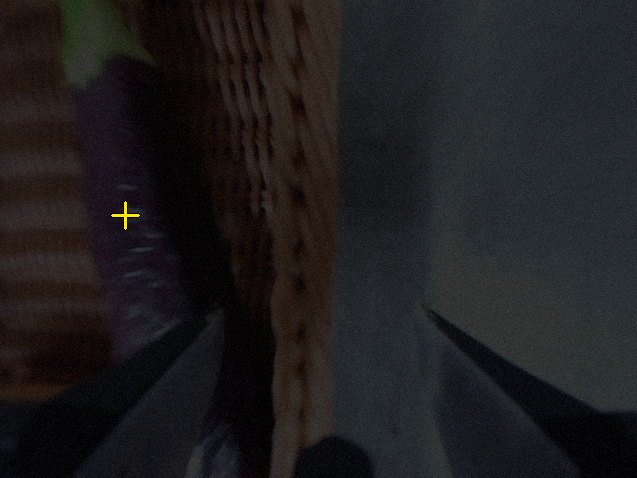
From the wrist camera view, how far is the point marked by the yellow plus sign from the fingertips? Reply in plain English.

Distance is 67 millimeters.

